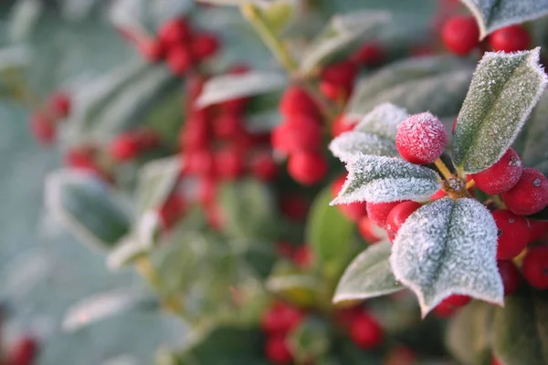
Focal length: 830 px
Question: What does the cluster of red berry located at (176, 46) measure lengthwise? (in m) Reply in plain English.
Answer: My estimate is 0.029 m.

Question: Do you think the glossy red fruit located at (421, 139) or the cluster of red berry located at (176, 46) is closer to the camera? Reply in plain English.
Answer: Should be the glossy red fruit.

